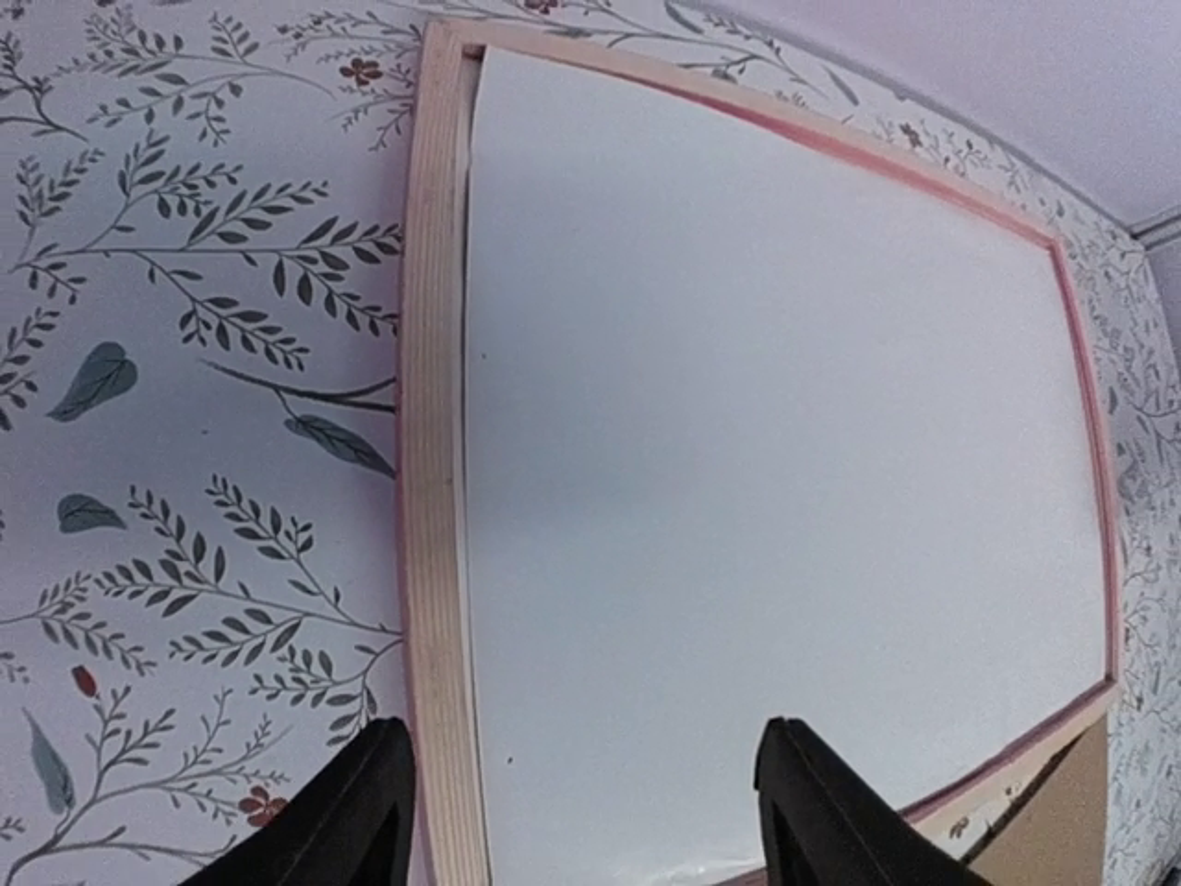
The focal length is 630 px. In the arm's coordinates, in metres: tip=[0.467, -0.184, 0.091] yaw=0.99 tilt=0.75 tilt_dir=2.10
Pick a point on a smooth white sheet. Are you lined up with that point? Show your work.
Smooth white sheet: pixel (777, 432)
Going straight down, the gripper lands at: (472, 671)
Offset right in the image ≈ 0.114 m
Offset up in the image ≈ 0.080 m
Image right, in the arm's axes = (cos(yaw), sin(yaw)) = (cos(0.99), sin(0.99)) = (0.549, 0.836)
Image up, in the arm's axes = (-sin(yaw), cos(yaw)) = (-0.836, 0.549)
Move = offset right × image right + offset up × image up = 0.114 × (0.549, 0.836) + 0.080 × (-0.836, 0.549) = (-0.004, 0.139) m
Goal = tip + move = (0.467, -0.184) + (-0.004, 0.139) = (0.463, -0.045) m
Distance to move = √((-0.004)² + 0.139²) = 0.139 m
Lined up (within 0.02 m)? 0.139 ≥ 0.02, so no
